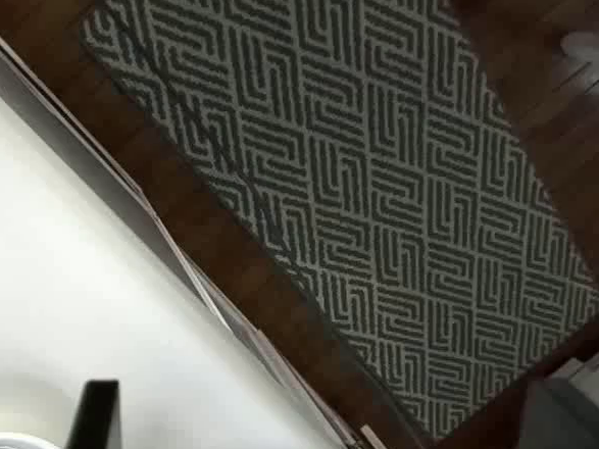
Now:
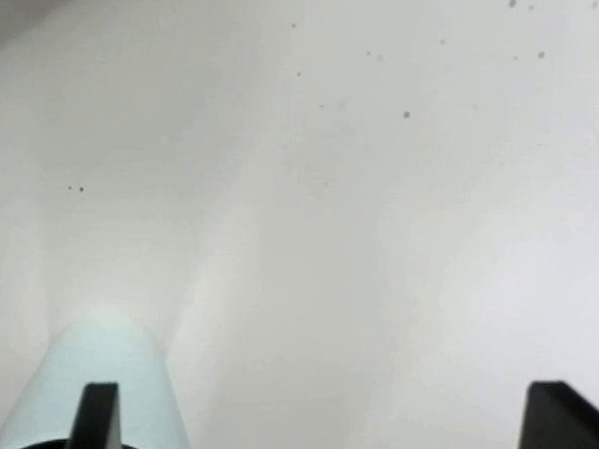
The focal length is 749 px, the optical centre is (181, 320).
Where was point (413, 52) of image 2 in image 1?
out of view
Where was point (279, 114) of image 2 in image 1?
out of view
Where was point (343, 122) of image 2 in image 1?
out of view
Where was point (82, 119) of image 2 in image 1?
out of view
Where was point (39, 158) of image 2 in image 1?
out of view
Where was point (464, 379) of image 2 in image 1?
out of view
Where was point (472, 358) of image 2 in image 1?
out of view
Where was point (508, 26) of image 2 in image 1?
out of view
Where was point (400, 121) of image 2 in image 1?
out of view
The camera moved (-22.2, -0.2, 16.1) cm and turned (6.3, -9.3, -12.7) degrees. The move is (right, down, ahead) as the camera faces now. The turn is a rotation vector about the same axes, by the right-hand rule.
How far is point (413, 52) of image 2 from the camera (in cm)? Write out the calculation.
In image 1: out of view, so can't triangulate
Depth by eye: about 31.2 cm
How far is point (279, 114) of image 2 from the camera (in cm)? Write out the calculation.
In image 1: out of view, so can't triangulate
Depth by eye: about 32.2 cm
